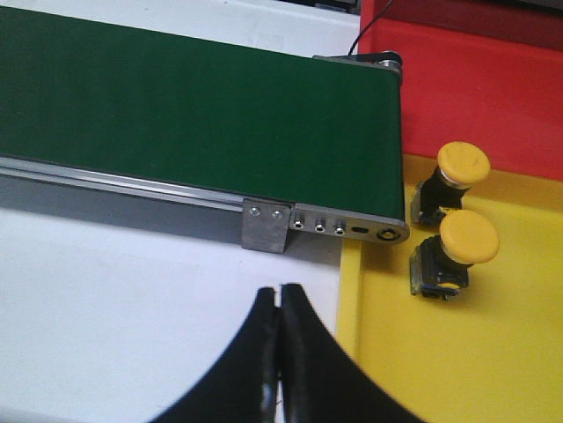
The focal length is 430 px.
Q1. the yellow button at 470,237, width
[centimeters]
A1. 4 centimeters

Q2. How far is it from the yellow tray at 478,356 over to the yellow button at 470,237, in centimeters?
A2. 10 centimeters

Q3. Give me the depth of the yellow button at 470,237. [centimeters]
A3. 28 centimeters

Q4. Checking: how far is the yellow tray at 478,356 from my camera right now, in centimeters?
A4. 31 centimeters

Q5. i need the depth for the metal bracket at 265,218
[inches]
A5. 12 inches

